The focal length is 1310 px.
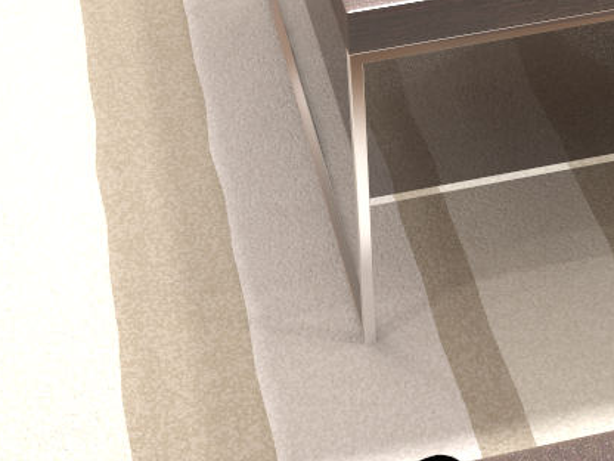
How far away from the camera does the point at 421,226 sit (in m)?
1.90

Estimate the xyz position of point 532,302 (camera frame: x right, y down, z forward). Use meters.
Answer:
(0.31, 0.10, 1.79)

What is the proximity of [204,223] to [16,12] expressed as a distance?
64cm

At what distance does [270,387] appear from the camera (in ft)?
5.62

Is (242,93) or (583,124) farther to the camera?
(242,93)

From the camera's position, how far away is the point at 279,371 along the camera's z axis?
1.73 m

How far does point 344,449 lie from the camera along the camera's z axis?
1643 mm

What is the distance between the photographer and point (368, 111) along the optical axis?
5.51 feet

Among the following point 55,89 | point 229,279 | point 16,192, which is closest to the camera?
point 229,279

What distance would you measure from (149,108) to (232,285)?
1.36 feet

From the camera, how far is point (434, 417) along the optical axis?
167 cm

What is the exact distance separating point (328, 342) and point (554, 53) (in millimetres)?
488

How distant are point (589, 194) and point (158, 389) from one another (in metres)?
0.69

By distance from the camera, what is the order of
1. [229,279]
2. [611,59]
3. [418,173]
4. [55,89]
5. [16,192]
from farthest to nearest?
[55,89] > [16,192] > [229,279] > [611,59] > [418,173]

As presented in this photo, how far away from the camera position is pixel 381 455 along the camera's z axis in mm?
1634

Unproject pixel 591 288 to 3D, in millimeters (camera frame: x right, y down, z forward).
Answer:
(390, 80, 1791)

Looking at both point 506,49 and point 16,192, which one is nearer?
point 506,49

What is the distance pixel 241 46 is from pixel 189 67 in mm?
99

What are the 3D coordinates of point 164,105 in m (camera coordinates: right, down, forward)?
(-0.23, -0.20, 2.12)

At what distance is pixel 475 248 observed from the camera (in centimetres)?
186

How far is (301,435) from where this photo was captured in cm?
166

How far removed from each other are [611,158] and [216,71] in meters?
0.79

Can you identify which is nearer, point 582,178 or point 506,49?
point 506,49
